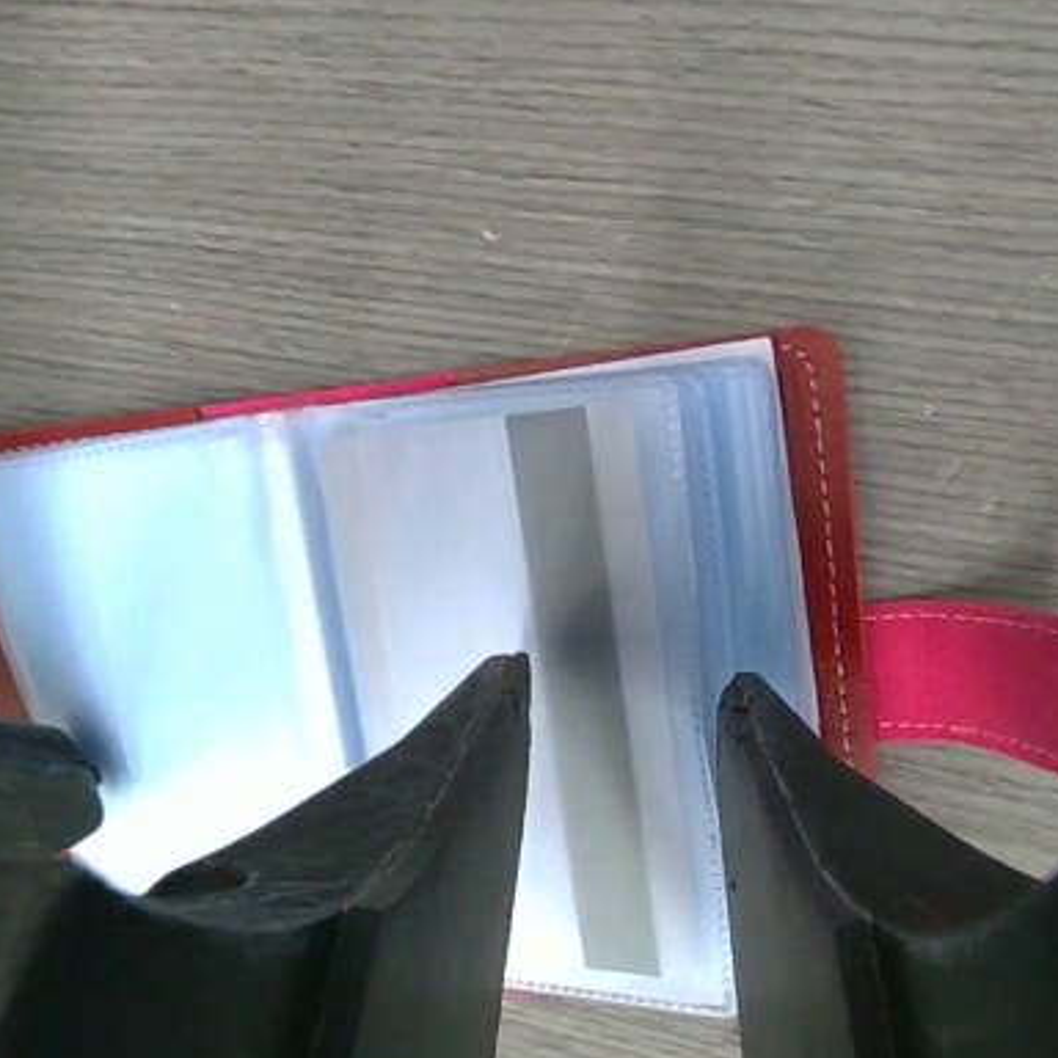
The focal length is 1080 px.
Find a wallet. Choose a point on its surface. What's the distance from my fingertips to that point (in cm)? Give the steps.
Where the fingertips would meet: pixel (617, 691), depth ≈ 14.9 cm
Wallet: pixel (232, 590), depth ≈ 17.6 cm
Ahead = object depth - fingertip depth = 17.6 - 14.9 = 2.7 cm
Right of the fingertips ≈ -6.3 cm
Down from the fingertips ≈ -1.3 cm
Total distance = √(ahead² + right² + down²) = √(2.7² + (-6.3)² + (-1.3)²) = 7.0 cm
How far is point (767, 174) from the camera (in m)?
0.152
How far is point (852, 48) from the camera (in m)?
0.146
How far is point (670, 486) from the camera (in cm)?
15.2
